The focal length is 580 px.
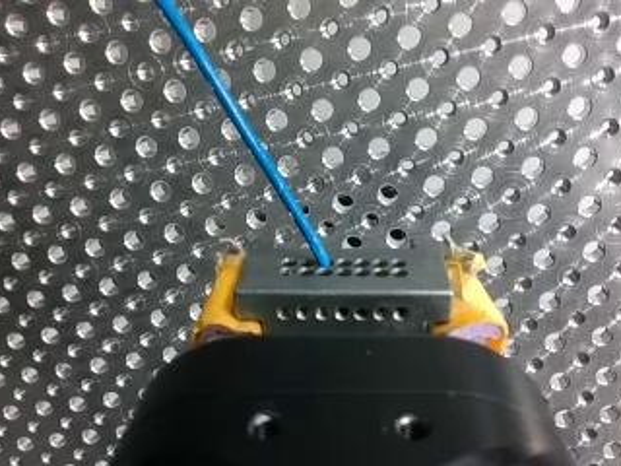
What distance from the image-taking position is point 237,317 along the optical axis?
0.116 m

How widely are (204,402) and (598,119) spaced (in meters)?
0.206

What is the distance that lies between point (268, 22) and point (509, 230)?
0.131 m

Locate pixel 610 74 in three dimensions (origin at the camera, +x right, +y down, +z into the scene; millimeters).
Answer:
(115, -61, 220)

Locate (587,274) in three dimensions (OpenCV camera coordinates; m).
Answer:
(0.119, 0.018, 0.245)

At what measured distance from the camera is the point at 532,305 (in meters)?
0.252

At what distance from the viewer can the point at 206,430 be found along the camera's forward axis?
73mm

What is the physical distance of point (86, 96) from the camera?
261mm

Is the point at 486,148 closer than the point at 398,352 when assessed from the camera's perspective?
No

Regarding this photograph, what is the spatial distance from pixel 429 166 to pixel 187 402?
7.30 inches

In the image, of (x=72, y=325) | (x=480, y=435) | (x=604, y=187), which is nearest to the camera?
(x=480, y=435)

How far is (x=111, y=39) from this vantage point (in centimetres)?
25.3

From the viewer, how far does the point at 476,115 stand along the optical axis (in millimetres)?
234

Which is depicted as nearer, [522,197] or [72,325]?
[522,197]

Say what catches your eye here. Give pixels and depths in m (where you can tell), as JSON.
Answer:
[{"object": "perforated table", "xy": [590, 146], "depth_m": 0.228}, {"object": "connector", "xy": [340, 288], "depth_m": 0.113}, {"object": "blue cable", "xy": [247, 133]}]

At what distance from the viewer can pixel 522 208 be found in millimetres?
241

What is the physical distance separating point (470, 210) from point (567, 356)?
81 mm

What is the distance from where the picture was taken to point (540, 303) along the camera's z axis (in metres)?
0.252
